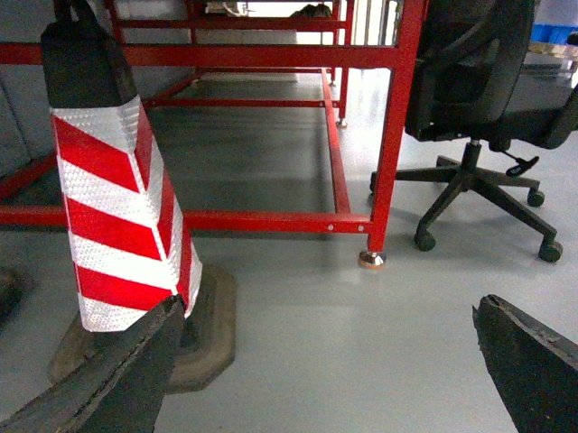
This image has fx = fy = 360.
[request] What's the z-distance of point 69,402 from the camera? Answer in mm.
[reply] Estimated at 64 mm.
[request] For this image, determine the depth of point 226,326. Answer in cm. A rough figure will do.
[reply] About 82 cm.
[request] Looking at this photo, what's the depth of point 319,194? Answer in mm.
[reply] 1445 mm from the camera.
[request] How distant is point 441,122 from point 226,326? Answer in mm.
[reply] My estimate is 797 mm.
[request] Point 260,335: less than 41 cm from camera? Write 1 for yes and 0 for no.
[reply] 0
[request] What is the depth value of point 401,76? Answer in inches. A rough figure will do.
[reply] About 30 in from the camera.
